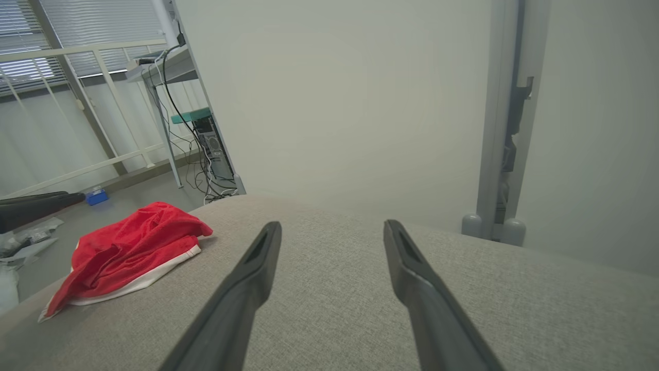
Input: Which of these two is further from the camera: the point at (77, 56), the grey post at (502, 129)? Answer in a sentence.
Output: The point at (77, 56) is the farther one.
Input: How far into the scene is the garment at (124, 252), counting from the camera? Tell me briefly.
Output: Around 29.0 centimeters.
Input: In three-dimensional space, how far apart are the garment at (124, 252) and the grey post at (502, 129)? Tell me briefly.
Output: Around 58.9 centimeters.
Input: farther from camera: the point at (440, 49) than the point at (374, 77)? Return a boolean.
Output: false
Input: Check whether the point at (82, 297) lies at a greater depth than the point at (439, 186). Return a boolean.
Output: false
Input: Is the point at (414, 195) in excess of 90 centimeters from the lens? Return a boolean.
Output: false
